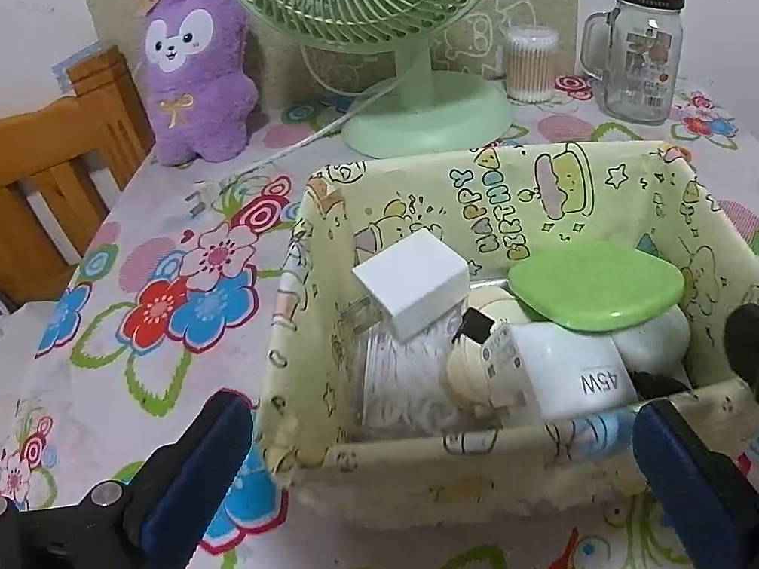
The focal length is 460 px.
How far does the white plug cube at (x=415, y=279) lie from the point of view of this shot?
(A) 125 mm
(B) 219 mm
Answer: B
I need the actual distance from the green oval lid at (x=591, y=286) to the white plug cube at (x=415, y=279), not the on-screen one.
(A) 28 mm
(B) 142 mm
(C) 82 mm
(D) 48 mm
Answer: C
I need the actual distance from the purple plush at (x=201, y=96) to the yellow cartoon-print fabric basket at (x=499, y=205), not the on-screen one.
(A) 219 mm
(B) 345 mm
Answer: B
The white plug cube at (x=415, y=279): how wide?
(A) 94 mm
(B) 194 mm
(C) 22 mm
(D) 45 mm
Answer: D
